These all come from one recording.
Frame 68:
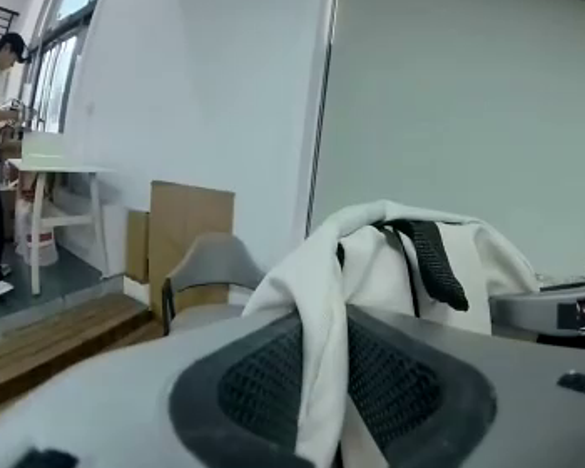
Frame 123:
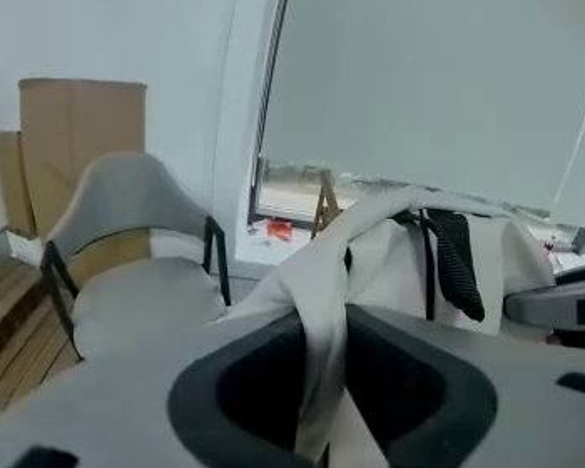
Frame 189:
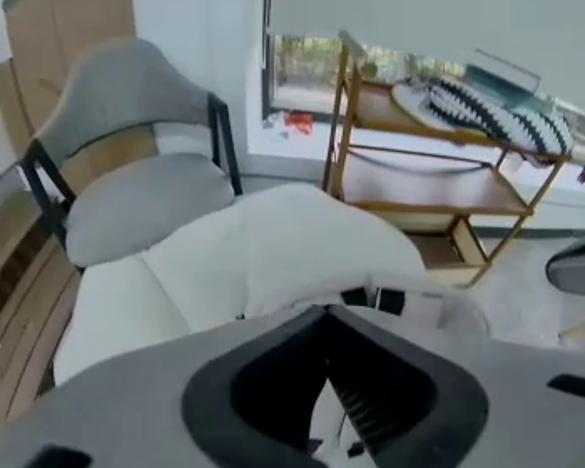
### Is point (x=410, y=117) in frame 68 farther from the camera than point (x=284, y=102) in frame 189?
yes

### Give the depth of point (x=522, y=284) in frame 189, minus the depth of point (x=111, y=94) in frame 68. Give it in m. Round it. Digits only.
-0.6

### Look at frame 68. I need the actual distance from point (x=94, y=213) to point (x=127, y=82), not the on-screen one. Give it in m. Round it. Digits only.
1.0

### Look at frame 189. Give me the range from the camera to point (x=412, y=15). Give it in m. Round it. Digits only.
0.6

